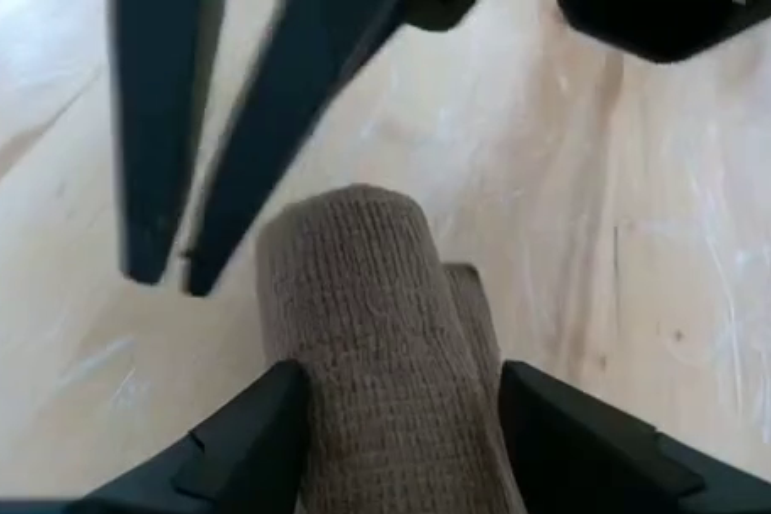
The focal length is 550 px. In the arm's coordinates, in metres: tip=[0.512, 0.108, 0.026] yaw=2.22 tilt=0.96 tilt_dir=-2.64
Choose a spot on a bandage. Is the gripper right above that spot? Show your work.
Bandage: at (388, 389)
Spot straight below the gripper: (403, 393)
Offset right in the image ≈ -0.004 m
Offset up in the image ≈ -0.002 m
Image right, in the arm's axes = (cos(yaw), sin(yaw)) = (cos(2.22), sin(2.22)) = (-0.605, 0.797)
Image up, in the arm's axes = (-sin(yaw), cos(yaw)) = (-0.797, -0.605)
Move = offset right · image right + offset up · image up = -0.004 · (-0.605, 0.797) + (-0.002) · (-0.797, -0.605) = (0.004, -0.002) m
Target = tip + move = (0.512, 0.108) + (0.004, -0.002) = (0.516, 0.106) m
Length of the move = √(0.004² + (-0.002)²) = 0.004 m
Lined up (within 0.02 m)? 0.004 < 0.02, so yes
